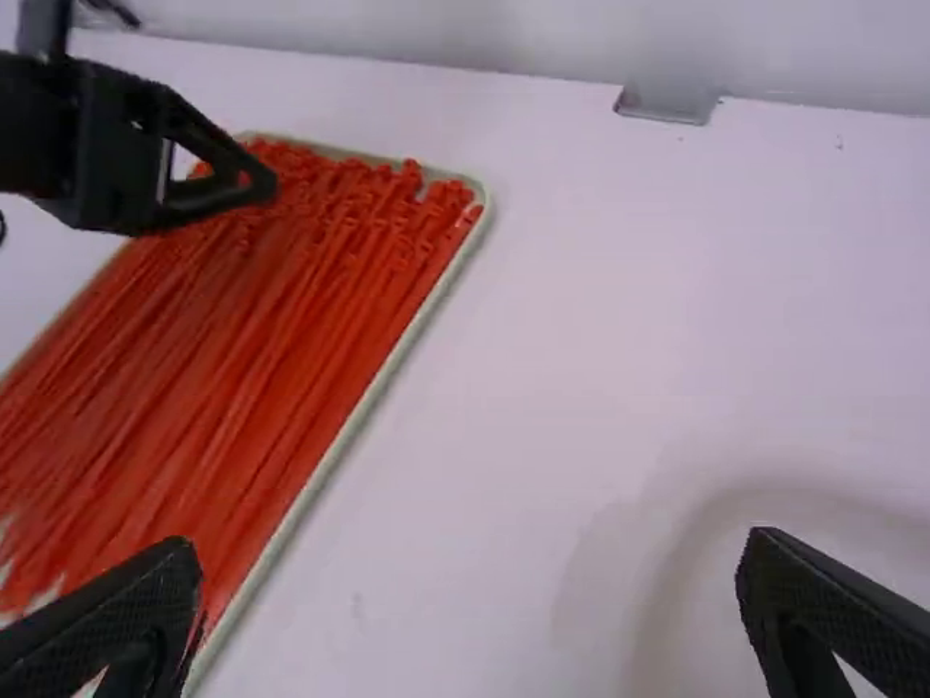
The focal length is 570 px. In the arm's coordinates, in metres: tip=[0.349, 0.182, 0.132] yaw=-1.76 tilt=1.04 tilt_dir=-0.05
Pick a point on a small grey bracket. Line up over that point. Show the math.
Small grey bracket: pixel (660, 102)
Spot straight below the gripper: (569, 654)
Gap right in the picture: about 0.097 m
Gap up in the picture: about 0.338 m
Picture right, in the arm's axes = (cos(yaw), sin(yaw)) = (cos(-1.76), sin(-1.76)) = (-0.188, -0.982)
Picture up, in the arm's axes = (-sin(yaw), cos(yaw)) = (0.982, -0.188)
Move = gap right * picture right + gap up * picture up = 0.097 * (-0.188, -0.982) + 0.338 * (0.982, -0.188) = (0.314, -0.159) m
Target = tip + move = (0.349, 0.182) + (0.314, -0.159) = (0.663, 0.023) m
Length of the move = sqrt(0.314^2 + (-0.159)^2) = 0.352 m
Already lined up (within 0.02 m)? 0.352 >= 0.02, so no
